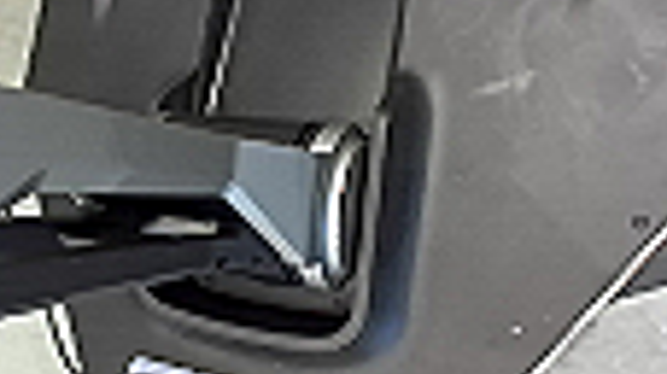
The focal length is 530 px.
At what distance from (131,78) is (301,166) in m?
0.288

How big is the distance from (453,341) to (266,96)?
0.896ft

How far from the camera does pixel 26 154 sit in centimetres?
15.8

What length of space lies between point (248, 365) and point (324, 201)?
7.21 inches

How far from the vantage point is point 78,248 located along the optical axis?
0.674ft

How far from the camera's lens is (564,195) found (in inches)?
14.33

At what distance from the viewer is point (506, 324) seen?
358mm

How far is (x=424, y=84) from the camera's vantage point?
40.5 centimetres

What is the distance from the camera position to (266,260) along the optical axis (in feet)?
1.011

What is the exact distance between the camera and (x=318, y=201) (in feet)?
1.073

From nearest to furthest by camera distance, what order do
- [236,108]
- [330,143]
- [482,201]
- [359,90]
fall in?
1. [330,143]
2. [482,201]
3. [359,90]
4. [236,108]

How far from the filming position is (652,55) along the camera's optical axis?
1.191 ft

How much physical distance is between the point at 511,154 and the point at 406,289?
0.122 meters

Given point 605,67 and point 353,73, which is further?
point 353,73

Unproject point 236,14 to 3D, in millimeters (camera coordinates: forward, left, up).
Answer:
(524, 95, 171)

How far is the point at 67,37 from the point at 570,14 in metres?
0.485

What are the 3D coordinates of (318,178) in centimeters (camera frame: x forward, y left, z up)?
(32.9, 0.9, 0.5)

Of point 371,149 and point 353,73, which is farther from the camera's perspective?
point 353,73

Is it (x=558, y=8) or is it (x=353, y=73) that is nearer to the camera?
(x=558, y=8)

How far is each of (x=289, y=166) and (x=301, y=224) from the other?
0.120 ft

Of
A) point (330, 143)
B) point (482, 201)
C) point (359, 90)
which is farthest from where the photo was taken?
point (359, 90)

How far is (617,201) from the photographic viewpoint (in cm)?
35.4

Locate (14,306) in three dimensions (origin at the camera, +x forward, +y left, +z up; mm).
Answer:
(170, 104, -39)
